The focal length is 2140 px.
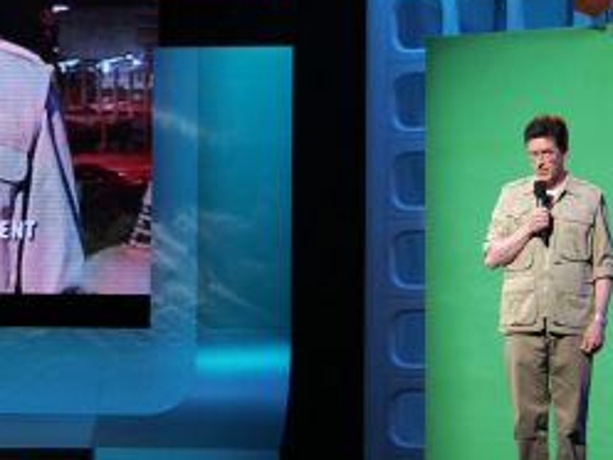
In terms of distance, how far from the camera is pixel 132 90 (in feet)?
37.0

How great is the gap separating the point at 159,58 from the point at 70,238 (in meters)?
1.11

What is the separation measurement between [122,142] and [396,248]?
163 centimetres

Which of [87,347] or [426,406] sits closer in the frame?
[426,406]

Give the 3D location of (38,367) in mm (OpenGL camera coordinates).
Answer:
(-1473, -758, -11729)

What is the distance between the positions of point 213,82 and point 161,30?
0.46 m

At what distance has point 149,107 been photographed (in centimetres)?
1130

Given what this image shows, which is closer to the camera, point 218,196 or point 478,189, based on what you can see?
point 478,189

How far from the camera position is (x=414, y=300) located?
10632 mm

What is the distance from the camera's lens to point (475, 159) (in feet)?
32.0

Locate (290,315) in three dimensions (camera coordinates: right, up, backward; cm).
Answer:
(-9, -46, -1160)

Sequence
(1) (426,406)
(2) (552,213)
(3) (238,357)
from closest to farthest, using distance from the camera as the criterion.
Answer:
(2) (552,213) < (1) (426,406) < (3) (238,357)

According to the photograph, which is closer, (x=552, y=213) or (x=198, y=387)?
(x=552, y=213)

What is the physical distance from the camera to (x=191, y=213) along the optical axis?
38.0 feet

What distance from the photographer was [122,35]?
1124 centimetres

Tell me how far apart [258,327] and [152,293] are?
0.62 metres

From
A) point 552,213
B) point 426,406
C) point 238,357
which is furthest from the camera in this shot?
point 238,357

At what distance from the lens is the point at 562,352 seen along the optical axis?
8.34 meters

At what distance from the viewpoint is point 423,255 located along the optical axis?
10.7 metres

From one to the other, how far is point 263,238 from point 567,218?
3.65 m

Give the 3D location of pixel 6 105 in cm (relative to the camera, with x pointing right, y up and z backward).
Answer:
(-159, 66, -1128)

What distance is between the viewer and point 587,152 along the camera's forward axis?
31.2 feet

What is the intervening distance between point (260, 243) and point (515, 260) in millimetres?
3506
